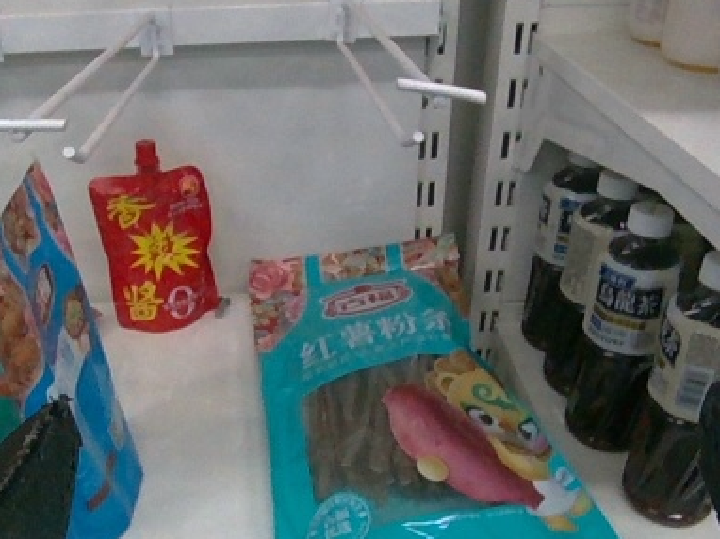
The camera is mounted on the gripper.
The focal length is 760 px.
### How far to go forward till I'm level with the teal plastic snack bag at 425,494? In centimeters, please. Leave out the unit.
25.0

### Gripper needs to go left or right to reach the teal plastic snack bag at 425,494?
right

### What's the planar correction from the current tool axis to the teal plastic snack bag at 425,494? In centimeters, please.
6.2 right, 28.6 down

